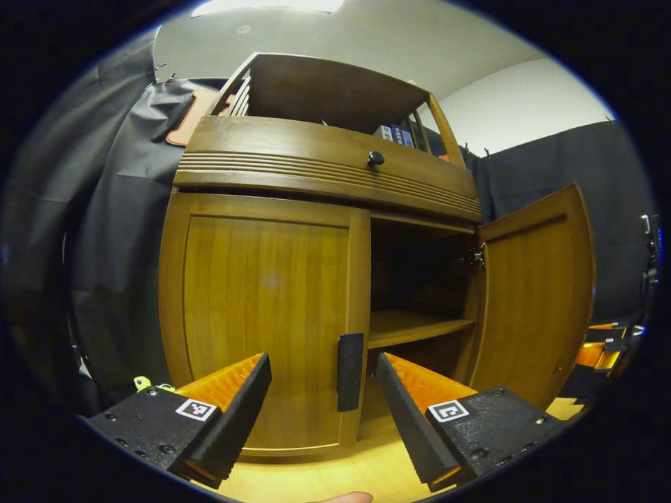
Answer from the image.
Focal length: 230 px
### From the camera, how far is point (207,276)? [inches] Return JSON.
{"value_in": 8.8}

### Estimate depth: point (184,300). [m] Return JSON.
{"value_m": 0.207}

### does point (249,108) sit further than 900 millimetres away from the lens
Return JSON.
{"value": false}

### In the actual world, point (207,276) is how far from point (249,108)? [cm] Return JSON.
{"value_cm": 69.6}

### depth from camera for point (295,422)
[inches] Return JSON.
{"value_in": 9.2}

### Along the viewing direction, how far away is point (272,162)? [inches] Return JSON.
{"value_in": 10.4}

